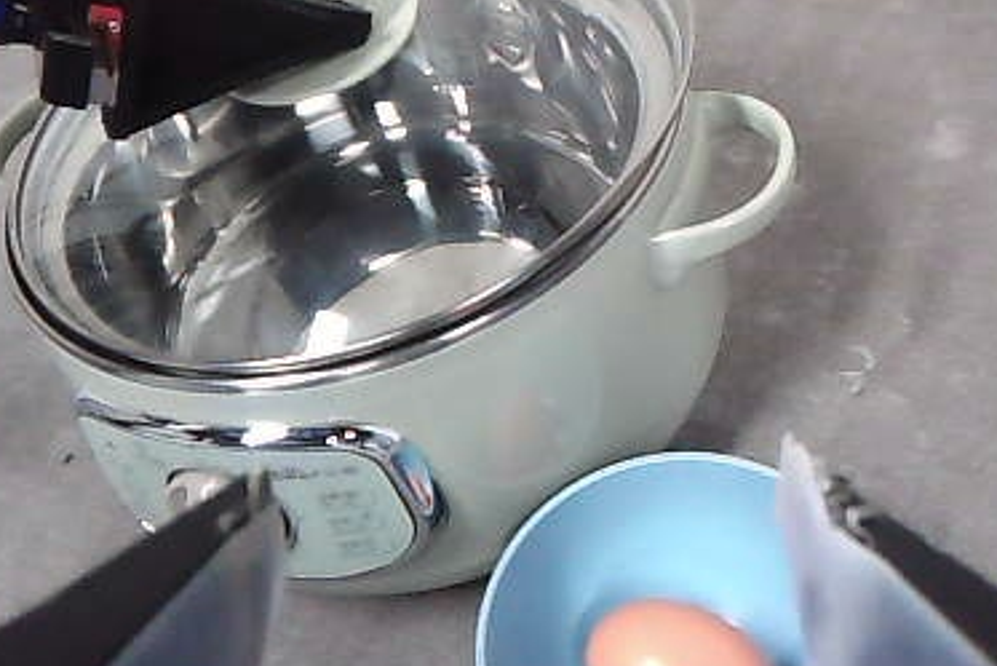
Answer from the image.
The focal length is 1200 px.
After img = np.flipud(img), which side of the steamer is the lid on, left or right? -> left
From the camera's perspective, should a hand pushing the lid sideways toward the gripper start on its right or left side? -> left
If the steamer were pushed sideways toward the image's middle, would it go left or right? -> left
